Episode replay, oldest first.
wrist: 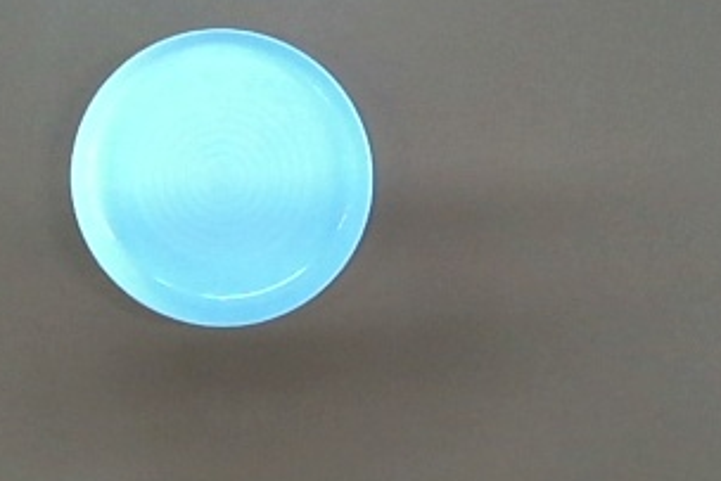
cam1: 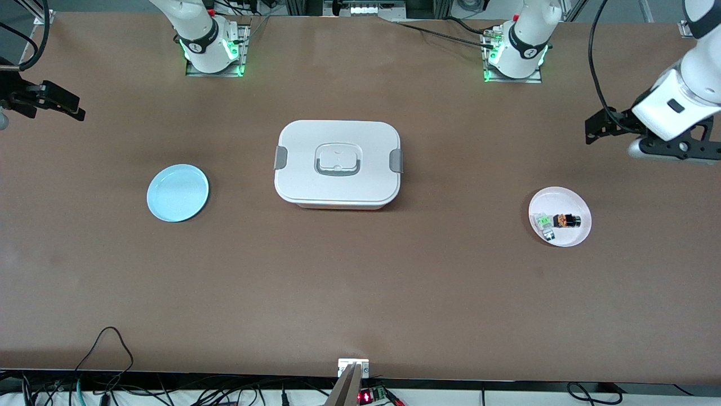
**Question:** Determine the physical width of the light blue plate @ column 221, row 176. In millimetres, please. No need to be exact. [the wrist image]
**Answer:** 186 millimeters

